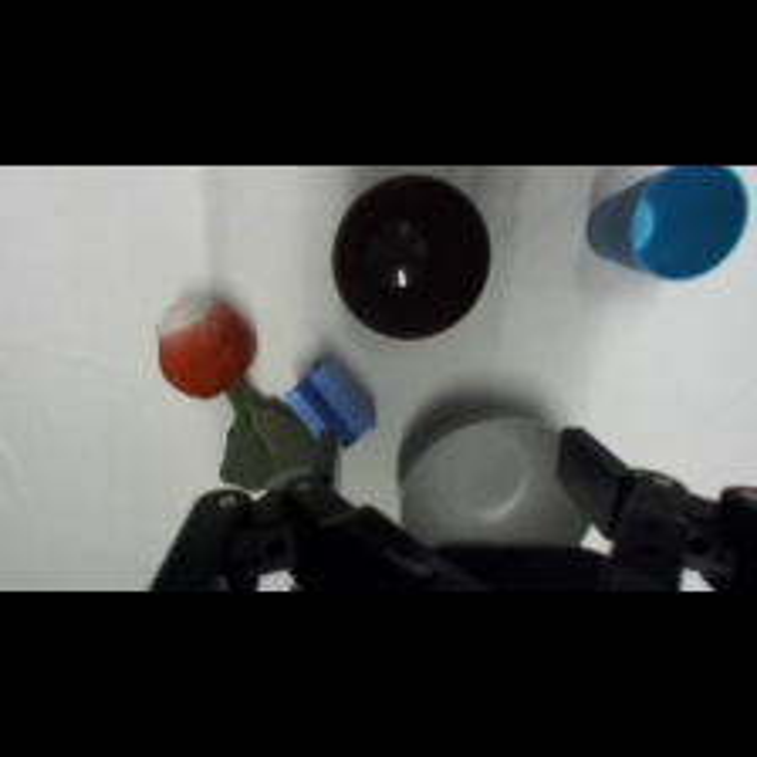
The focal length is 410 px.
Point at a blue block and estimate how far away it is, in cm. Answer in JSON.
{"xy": [329, 403], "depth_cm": 34.9}
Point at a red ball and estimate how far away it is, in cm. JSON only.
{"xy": [207, 346], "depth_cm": 31.8}
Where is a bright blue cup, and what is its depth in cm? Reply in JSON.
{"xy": [667, 221], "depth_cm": 33.9}
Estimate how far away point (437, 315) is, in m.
0.276
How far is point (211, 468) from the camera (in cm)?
42.3
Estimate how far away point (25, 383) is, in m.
0.397
